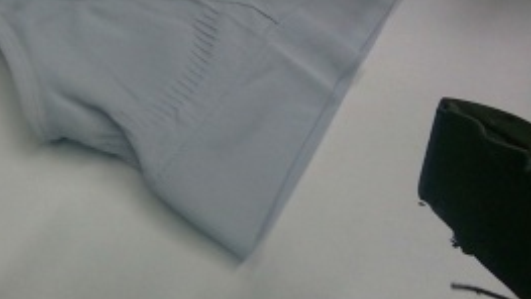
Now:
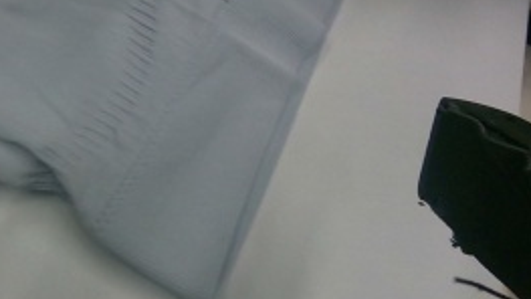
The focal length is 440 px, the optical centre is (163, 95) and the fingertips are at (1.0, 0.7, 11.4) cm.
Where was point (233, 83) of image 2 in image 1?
[278, 87]
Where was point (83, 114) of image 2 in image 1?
[151, 95]
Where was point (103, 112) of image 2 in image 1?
[168, 95]
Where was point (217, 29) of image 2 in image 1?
[267, 43]
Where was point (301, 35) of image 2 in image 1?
[339, 57]
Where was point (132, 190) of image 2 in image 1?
[188, 156]
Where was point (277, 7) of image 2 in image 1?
[319, 33]
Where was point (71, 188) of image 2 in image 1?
[138, 147]
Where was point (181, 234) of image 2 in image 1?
[227, 197]
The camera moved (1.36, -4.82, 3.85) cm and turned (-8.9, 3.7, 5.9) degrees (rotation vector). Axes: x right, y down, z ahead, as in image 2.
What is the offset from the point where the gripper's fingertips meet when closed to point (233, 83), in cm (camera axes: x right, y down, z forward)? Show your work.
Match in image 1: (278, 87)
Lens distortion: small
With the camera's turn undone = (278, 87) rotated by (8.9, -3.7, -5.9) degrees = (245, 8)
Parallax in y = 8 − 83 = -75 px
Pixels from centre = 8 − 95 = -87 px
Depth = (focal length × move down − pixels from centre × move ahead) / parallax = (440 × (-4.82) − (-87) × 3.85) / (-75) = (-2120.8 − (-334.95)) / (-75) = -1785.85 / (-75) = 23.8 cm
Right of the camera = (x − centre x) × depth / focal length = (233 − 163) × 23.8 / 440 = 3.8 cm
Down from the camera = (y − centre y) × depth / focal length = (83 − 95) × 23.8 / 440 = -0.6 cm
From the fingertips = (right, down, depth) − fingertips = (3.8, -0.6, 23.8) − (1.0, 0.7, 11.4) = (2.8, -1.3, 12.4) cm
Is that point where the fingertips would close? no
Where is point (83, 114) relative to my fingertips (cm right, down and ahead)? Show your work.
Match in image 1: (151, 95)
Lens distortion: small
With the camera's turn undone = (151, 95) rotated by (8.9, -3.7, -5.9) degrees = (119, 29)
Parallax in y = 29 − 114 = -85 px
Pixels from centre = 29 − 95 = -66 px
Depth = (focal length × move down − pixels from centre × move ahead) / parallax = (440 × (-4.82) − (-66) × 3.85) / (-85) = (-2120.8 − (-254.1)) / (-85) = -1866.7 / (-85) = 22.0 cm
Right of the camera = (x − centre x) × depth / focal length = (83 − 163) × 22.0 / 440 = -4.0 cm
Down from the camera = (y − centre y) × depth / focal length = (114 − 95) × 22.0 / 440 = 0.9 cm
From the fingertips = (right, down, depth) − fingertips = (-4.0, 0.9, 22.0) − (1.0, 0.7, 11.4) = (-5.0, 0.2, 10.6) cm
Is that point where the fingertips would close? no
